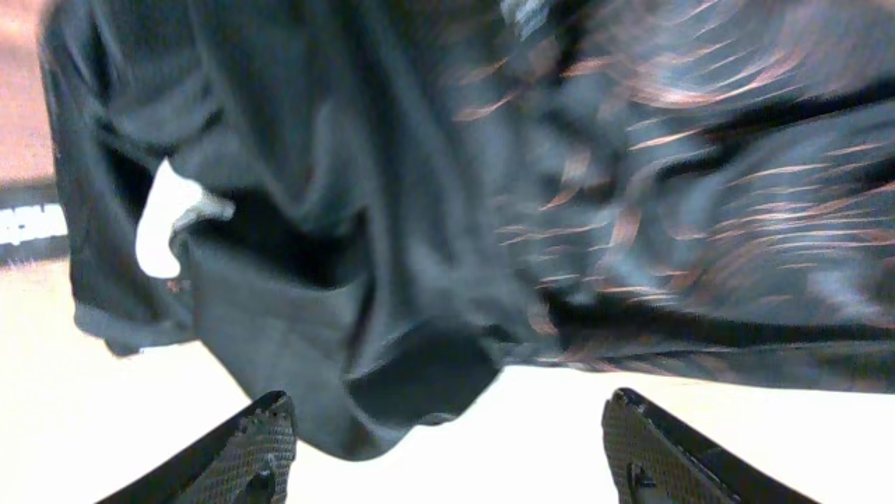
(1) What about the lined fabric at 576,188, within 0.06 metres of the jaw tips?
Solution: no
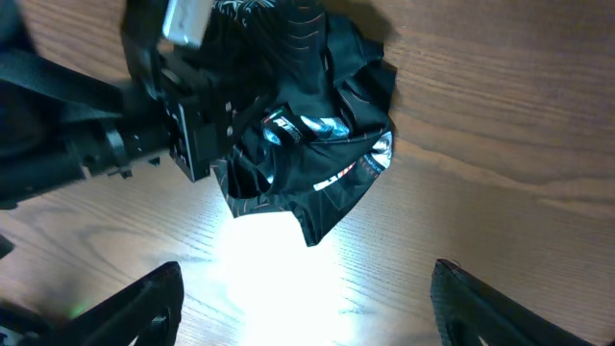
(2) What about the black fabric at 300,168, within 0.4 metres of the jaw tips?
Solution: yes
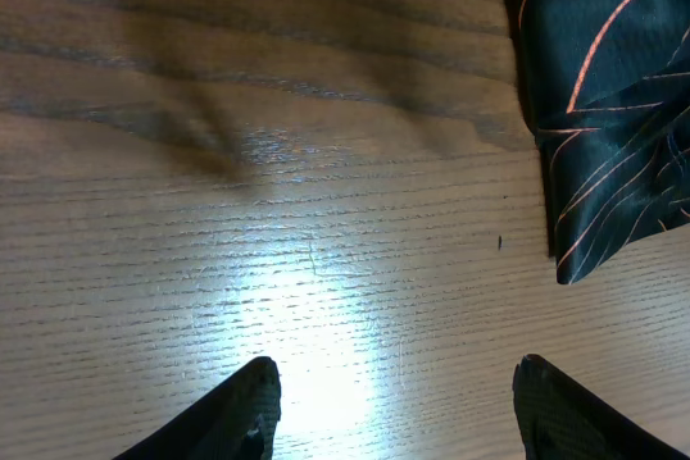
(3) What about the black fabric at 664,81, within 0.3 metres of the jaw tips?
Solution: yes
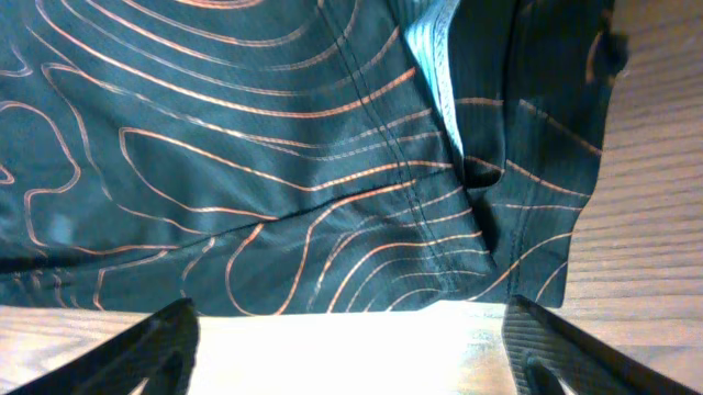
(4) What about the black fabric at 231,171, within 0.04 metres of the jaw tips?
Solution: no
